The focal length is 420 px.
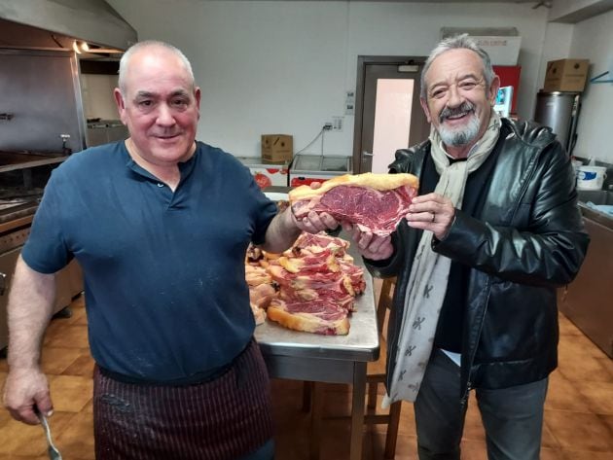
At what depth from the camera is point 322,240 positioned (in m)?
2.21

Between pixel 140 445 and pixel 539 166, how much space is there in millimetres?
1504

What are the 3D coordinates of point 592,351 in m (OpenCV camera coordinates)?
(2.17, 0.92, 3.23)

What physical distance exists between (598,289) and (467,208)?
2498 mm

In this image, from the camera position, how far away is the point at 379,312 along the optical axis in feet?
7.06

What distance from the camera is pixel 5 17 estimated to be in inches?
100

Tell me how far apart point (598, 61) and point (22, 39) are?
5.56 meters

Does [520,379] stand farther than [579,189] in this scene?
No

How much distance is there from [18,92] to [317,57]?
136 inches

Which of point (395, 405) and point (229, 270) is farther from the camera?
point (395, 405)

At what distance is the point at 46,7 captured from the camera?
2965mm

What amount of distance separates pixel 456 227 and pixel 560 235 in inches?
13.3

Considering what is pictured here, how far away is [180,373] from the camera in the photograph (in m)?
1.27

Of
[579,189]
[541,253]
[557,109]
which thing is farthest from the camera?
[557,109]

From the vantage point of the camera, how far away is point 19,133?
4.04 meters

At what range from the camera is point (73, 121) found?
4.01 m

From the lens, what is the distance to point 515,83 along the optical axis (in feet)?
16.2

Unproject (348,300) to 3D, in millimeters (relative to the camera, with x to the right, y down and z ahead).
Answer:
(168, 283, 1688)

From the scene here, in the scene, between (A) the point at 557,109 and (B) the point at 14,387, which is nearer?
(B) the point at 14,387

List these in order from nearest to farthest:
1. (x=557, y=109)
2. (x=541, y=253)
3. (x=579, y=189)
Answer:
(x=541, y=253)
(x=579, y=189)
(x=557, y=109)

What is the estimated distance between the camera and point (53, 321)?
362 centimetres

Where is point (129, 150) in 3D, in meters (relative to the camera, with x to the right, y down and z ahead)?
(-0.54, -0.24, 1.30)

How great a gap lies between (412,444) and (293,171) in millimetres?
3738
